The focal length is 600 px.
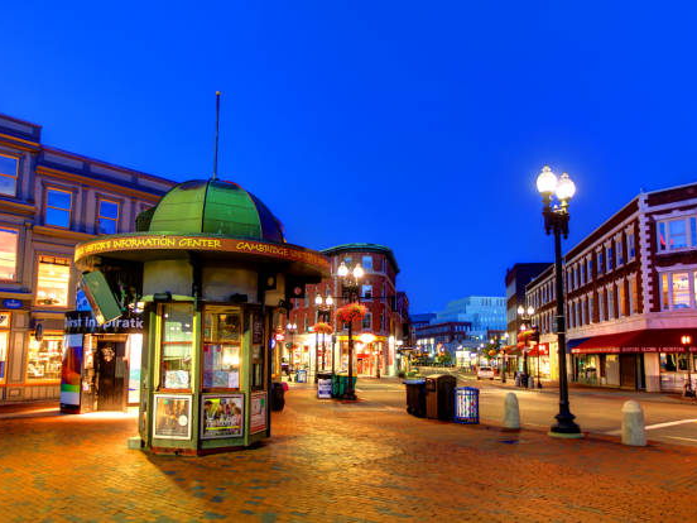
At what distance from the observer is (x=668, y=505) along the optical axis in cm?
808

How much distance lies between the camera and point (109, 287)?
11.3 meters

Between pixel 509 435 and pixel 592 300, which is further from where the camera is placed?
pixel 592 300

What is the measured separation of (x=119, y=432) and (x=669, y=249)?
32.5 m

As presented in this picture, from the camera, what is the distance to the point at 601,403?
27.9m

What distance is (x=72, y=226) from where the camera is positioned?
26770mm

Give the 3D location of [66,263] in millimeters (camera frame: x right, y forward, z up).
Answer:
(-12620, 26595, -86)

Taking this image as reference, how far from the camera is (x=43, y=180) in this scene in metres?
26.0

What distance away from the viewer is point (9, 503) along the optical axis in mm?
7766

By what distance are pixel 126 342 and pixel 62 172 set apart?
1073 centimetres

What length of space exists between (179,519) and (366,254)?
62.1m

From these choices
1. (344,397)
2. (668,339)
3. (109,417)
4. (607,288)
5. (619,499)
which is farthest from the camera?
(607,288)

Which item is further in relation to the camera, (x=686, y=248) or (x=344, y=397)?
(x=686, y=248)

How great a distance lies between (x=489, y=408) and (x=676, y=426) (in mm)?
7314

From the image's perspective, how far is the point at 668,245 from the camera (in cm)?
3550

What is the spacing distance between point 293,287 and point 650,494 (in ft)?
27.0

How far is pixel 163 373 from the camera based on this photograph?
37.4 feet

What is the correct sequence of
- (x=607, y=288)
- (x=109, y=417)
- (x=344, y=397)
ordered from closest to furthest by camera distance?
(x=109, y=417)
(x=344, y=397)
(x=607, y=288)

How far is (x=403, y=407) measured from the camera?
2378 centimetres

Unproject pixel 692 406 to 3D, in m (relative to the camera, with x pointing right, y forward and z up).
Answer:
(15.44, 27.12, -6.49)

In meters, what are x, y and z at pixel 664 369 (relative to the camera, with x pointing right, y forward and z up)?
(18.81, 35.94, -6.43)

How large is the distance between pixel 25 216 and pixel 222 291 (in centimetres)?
1760

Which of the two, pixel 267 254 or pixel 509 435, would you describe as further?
pixel 509 435
